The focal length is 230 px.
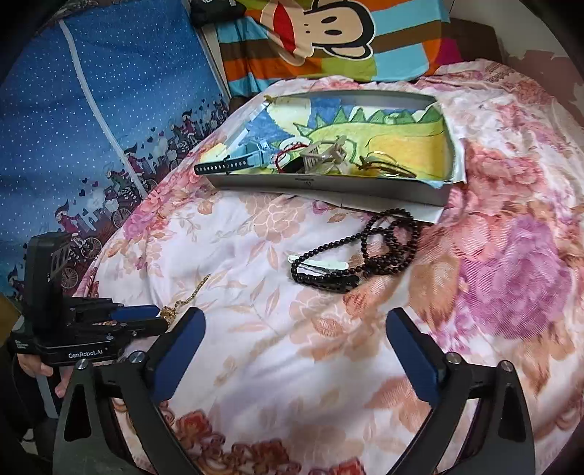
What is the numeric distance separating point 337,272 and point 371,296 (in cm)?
3.8

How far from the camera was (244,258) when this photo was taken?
23.4 cm

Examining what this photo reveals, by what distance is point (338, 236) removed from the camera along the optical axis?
0.226 m

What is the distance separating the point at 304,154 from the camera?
0.797 ft

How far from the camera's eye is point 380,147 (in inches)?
10.85

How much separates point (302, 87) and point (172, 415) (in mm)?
737

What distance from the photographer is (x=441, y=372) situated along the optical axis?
0.184ft

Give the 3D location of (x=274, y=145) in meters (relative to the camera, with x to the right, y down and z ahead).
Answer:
(-0.033, -0.174, 0.358)

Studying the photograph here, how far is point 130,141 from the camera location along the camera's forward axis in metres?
0.680

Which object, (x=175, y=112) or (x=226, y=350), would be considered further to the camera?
(x=175, y=112)

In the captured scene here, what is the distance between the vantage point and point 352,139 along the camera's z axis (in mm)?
303

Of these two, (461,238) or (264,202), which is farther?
(264,202)

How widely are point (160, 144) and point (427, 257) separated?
107.8 centimetres

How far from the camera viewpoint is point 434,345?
0.232 ft

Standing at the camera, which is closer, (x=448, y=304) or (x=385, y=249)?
(x=448, y=304)

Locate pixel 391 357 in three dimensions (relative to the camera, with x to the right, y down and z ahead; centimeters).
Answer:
(5.8, 6.5, 11.2)

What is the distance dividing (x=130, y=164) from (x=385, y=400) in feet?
3.433

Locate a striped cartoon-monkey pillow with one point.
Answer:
(329, 40)
